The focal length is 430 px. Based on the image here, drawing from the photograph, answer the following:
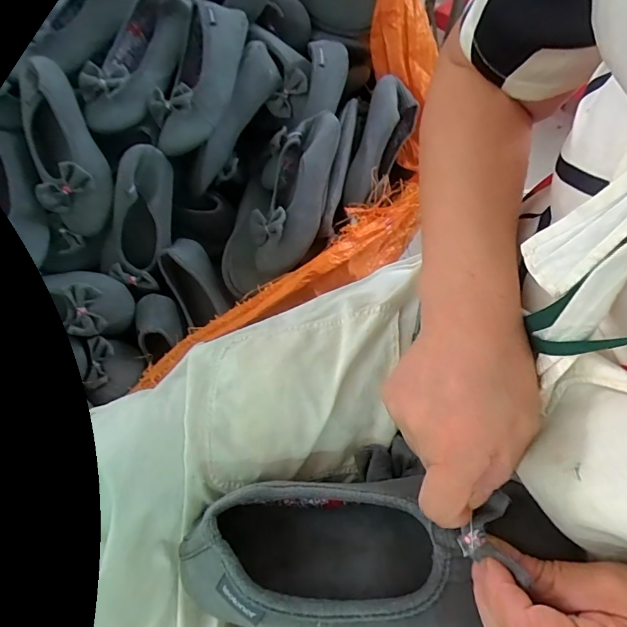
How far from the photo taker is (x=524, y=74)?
263 mm

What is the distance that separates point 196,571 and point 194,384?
0.121 m

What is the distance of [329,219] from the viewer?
631 millimetres

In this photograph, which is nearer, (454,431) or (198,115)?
(454,431)

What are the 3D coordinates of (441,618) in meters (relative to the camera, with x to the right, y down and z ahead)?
(0.073, 0.173, 0.246)

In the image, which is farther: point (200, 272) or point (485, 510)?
point (200, 272)

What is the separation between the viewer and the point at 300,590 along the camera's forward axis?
26.8 cm

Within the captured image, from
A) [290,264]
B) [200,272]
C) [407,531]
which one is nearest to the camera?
[407,531]

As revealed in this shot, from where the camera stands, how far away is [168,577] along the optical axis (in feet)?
1.004

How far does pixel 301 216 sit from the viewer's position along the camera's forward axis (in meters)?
0.592

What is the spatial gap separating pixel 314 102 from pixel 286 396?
20.01 inches

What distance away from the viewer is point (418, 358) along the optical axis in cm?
25.2

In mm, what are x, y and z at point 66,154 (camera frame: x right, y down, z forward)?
(-341, -219, 599)

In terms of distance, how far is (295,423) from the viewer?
0.314 meters

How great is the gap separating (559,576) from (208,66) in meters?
0.695

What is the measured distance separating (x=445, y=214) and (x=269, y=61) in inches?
21.43

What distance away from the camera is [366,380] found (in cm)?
33.0

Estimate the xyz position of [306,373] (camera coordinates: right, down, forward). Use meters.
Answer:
(-0.005, 0.045, 0.324)

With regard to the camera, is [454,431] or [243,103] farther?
[243,103]

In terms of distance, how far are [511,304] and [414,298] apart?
119 millimetres

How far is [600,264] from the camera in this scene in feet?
0.566

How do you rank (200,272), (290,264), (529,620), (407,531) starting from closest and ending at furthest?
(529,620), (407,531), (290,264), (200,272)

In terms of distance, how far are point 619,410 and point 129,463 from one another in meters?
0.290
